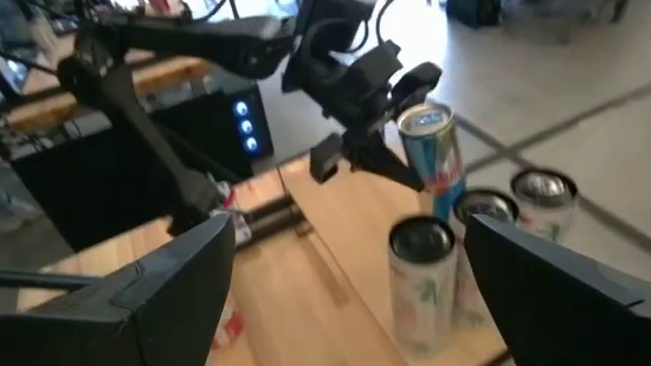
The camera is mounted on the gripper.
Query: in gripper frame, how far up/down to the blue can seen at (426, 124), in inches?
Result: 1.3 inches down.
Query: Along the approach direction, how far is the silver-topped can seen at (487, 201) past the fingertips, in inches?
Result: 8.3 inches.
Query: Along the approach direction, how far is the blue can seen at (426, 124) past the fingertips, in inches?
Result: 10.1 inches.
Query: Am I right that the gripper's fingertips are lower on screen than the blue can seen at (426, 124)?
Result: Yes.
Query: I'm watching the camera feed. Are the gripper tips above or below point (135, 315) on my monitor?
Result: Above.
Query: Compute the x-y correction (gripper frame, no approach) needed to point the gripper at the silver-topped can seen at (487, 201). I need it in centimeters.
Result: 13.1 centimeters right and 8.9 centimeters down.
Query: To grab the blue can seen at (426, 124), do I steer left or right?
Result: Right.
